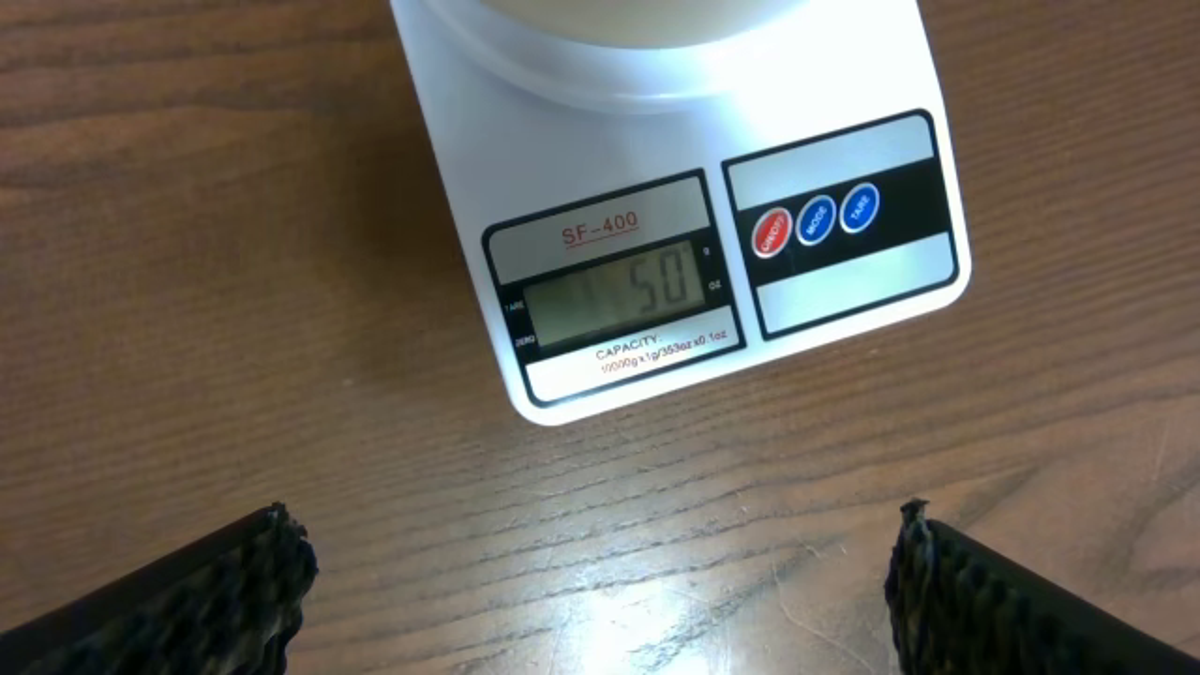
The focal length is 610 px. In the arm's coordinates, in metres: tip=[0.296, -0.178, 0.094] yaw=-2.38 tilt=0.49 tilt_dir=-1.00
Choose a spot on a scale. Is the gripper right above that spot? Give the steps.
Scale: at (702, 190)
Going straight down, the gripper lands at: (570, 452)
Gap right in the image ≈ 0.037 m
Gap up in the image ≈ 0.079 m
Image right, in the arm's axes = (cos(yaw), sin(yaw)) = (cos(-2.38), sin(-2.38)) = (-0.724, -0.690)
Image up, in the arm's axes = (-sin(yaw), cos(yaw)) = (0.690, -0.724)
Move = gap right × image right + gap up × image up = 0.037 × (-0.724, -0.690) + 0.079 × (0.690, -0.724) = (0.028, -0.083) m
New position = tip + move = (0.296, -0.178) + (0.028, -0.083) = (0.324, -0.261) m
Distance to move = √(0.028² + (-0.083)²) = 0.088 m
Lined up (within 0.02 m)? 0.088 ≥ 0.02, so no
